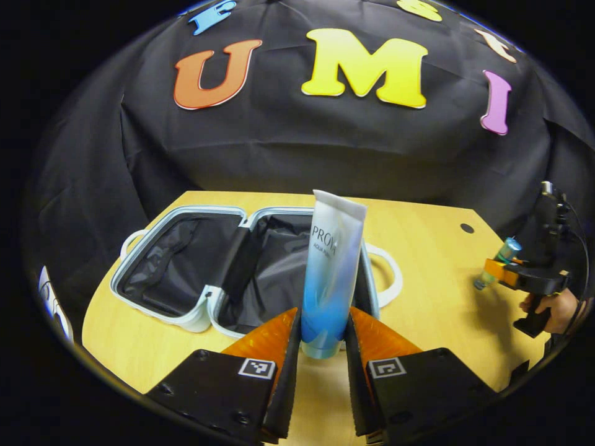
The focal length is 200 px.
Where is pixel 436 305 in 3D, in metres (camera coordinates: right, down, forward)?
(0.249, 0.174, 0.269)

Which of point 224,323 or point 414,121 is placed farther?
point 414,121

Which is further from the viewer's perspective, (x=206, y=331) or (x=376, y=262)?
(x=376, y=262)

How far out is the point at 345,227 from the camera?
98 mm

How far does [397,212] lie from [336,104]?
1.272ft

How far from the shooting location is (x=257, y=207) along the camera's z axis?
56.0 cm

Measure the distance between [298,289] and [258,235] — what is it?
152 mm

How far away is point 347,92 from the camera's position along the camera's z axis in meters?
0.394

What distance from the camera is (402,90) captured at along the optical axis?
35.2 cm

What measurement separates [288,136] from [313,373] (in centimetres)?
58.9

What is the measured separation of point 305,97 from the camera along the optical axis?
1.385 ft

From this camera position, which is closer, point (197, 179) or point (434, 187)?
point (434, 187)

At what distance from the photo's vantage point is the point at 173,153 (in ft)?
1.824

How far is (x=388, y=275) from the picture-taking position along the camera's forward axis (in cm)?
34.0

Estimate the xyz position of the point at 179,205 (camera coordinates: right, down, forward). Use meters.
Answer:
(-0.400, -0.068, 0.580)

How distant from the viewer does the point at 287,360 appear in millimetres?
74

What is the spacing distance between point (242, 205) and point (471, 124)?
0.762m
